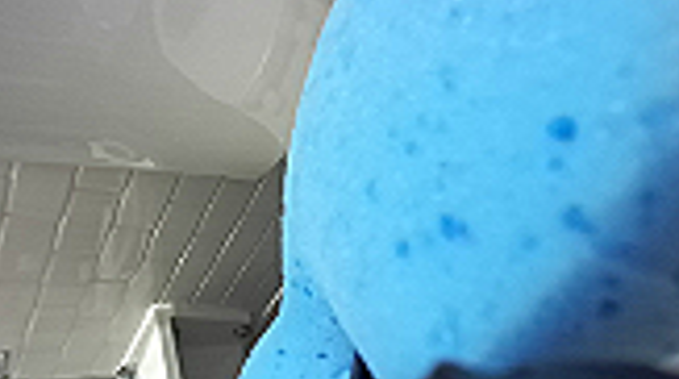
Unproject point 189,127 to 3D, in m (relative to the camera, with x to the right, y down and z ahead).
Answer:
(-0.177, -0.074, 0.424)

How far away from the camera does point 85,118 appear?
37.1 centimetres

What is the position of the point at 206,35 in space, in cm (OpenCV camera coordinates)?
(-13.7, -15.8, 37.0)

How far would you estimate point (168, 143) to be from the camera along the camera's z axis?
43.1 centimetres

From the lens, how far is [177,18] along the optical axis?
0.35 meters

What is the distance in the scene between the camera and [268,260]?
944 millimetres

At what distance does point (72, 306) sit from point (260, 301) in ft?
1.47

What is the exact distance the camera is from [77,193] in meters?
0.62

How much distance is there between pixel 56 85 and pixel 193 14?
146mm

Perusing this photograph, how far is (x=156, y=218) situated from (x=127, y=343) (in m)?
0.43

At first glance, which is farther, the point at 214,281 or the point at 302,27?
the point at 214,281

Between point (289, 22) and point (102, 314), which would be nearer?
point (289, 22)

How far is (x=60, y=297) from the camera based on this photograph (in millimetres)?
748

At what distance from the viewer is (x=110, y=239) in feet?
2.34

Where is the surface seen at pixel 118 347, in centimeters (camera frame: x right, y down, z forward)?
(-56.7, 40.7, 91.5)

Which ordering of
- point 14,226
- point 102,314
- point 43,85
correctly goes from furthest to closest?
point 102,314
point 14,226
point 43,85

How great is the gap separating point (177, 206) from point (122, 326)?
0.40 metres

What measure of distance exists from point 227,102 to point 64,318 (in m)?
0.72

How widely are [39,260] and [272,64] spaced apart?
2.043 feet

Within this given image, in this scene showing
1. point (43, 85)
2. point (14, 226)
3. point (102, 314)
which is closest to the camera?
point (43, 85)

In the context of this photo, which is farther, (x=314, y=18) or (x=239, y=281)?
(x=239, y=281)

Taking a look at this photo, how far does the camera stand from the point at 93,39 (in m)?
0.33

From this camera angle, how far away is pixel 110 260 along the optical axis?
0.74m
